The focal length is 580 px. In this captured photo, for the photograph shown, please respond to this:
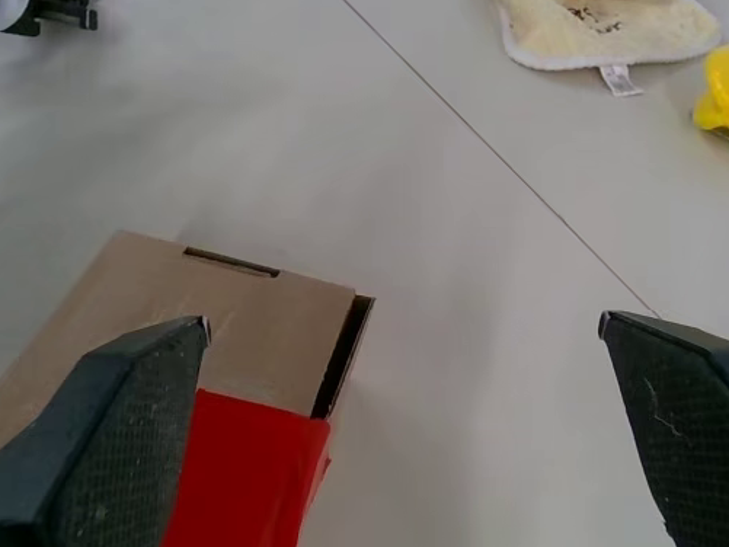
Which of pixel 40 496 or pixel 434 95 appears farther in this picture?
pixel 434 95

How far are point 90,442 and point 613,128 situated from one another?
1.280 ft

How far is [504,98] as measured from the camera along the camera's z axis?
396 mm

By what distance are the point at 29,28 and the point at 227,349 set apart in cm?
30.0

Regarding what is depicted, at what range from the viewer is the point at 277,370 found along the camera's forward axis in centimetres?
17.6

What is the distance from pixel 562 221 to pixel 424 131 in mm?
106

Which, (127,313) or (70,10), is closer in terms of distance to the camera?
(127,313)

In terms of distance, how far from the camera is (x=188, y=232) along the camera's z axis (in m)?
0.30

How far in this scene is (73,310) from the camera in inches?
7.27

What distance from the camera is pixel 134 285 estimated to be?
0.640 ft

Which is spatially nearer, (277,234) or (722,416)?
(722,416)

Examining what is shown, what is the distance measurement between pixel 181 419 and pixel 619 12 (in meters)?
0.52

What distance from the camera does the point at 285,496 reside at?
146mm

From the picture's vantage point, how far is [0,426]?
157 millimetres

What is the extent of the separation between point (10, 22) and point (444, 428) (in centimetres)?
31.4

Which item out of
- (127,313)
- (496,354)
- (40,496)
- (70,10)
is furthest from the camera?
(70,10)

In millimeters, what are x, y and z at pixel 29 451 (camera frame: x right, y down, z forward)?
(-35, 19, 62)

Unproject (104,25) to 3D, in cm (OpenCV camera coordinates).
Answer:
(-18.6, -17.8, 41.9)

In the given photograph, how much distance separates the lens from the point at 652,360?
8.3 centimetres

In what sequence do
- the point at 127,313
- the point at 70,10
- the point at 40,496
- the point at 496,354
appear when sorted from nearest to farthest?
the point at 40,496 < the point at 127,313 < the point at 496,354 < the point at 70,10

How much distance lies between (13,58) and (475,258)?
332 mm

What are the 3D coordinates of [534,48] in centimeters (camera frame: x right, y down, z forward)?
(12.5, -16.5, 41.9)

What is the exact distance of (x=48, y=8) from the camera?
36.0 centimetres
